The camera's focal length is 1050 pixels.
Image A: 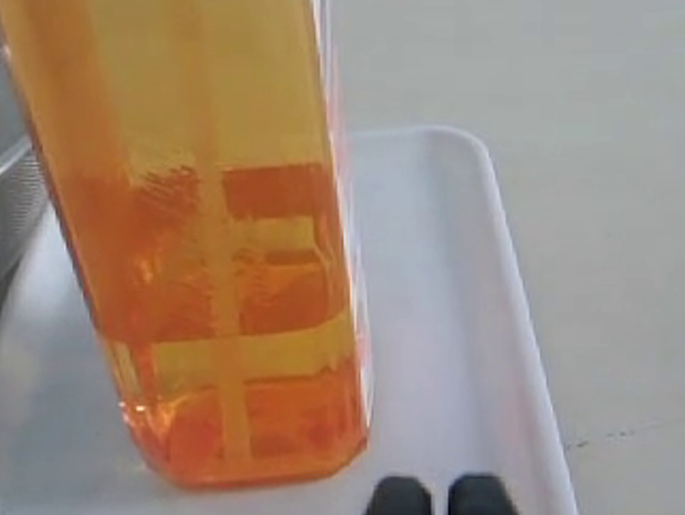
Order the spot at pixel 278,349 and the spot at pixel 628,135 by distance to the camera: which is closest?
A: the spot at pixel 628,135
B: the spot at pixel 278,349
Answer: B: the spot at pixel 278,349
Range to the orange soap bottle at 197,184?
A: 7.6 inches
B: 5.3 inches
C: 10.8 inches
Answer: C: 10.8 inches
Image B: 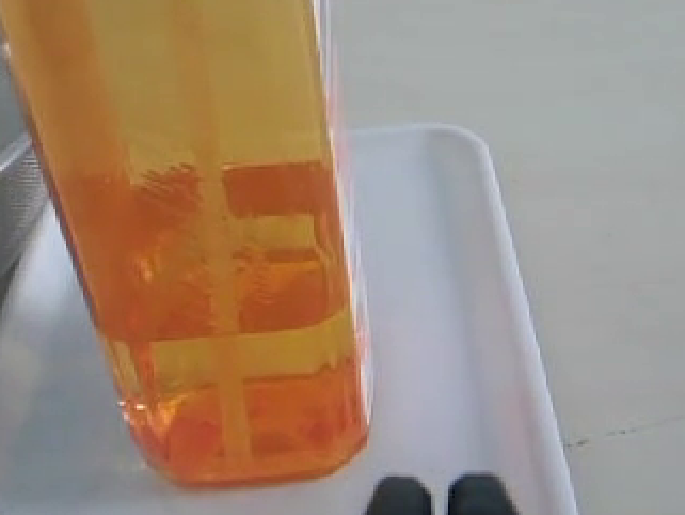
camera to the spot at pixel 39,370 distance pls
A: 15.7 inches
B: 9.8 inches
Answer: A: 15.7 inches
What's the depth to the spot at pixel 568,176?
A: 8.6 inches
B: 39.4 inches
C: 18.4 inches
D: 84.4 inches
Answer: C: 18.4 inches
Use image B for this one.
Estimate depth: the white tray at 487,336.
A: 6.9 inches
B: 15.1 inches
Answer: B: 15.1 inches
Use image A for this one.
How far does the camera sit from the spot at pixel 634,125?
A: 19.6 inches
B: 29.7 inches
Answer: A: 19.6 inches
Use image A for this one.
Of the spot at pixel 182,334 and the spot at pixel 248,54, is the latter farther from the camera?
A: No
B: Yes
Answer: A: No
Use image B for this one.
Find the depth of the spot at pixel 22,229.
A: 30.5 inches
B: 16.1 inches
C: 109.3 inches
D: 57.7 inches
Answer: B: 16.1 inches
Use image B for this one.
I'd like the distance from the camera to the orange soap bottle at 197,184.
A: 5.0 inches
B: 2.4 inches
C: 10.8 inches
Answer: C: 10.8 inches
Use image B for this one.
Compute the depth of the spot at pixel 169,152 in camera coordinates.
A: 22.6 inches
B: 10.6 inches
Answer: B: 10.6 inches
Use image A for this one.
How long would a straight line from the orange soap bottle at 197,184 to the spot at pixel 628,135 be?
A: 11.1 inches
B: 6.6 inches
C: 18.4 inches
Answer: A: 11.1 inches
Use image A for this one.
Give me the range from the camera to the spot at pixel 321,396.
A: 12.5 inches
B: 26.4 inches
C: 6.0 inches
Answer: A: 12.5 inches
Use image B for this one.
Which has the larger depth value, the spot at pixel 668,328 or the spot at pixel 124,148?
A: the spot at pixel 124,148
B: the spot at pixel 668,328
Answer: B: the spot at pixel 668,328
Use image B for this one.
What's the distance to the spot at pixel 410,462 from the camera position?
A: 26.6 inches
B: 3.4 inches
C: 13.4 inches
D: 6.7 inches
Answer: C: 13.4 inches
